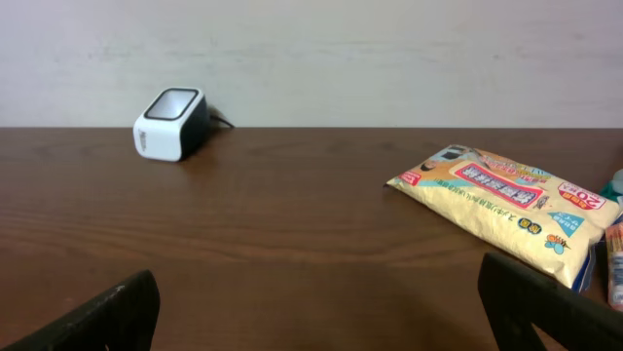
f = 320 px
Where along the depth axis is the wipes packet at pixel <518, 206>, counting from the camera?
Approximately 12.8 inches.
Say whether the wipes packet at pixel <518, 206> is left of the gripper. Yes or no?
no
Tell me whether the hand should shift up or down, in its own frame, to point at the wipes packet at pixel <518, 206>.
Down.
